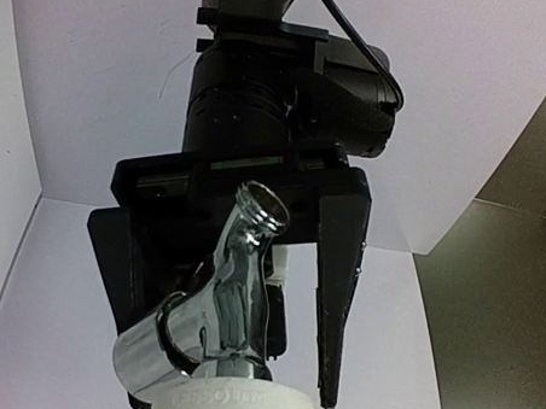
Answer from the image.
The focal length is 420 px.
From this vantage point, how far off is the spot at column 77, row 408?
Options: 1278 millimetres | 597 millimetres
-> 597 millimetres
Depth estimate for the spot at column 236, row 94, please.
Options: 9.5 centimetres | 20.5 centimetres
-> 20.5 centimetres
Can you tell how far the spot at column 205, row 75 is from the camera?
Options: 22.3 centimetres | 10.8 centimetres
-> 22.3 centimetres
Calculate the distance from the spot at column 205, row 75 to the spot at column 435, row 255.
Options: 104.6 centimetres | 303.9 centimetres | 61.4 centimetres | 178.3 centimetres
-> 104.6 centimetres
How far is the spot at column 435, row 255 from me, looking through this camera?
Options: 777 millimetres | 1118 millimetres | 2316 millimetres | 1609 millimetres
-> 1118 millimetres
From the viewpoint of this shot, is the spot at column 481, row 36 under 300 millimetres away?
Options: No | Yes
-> No
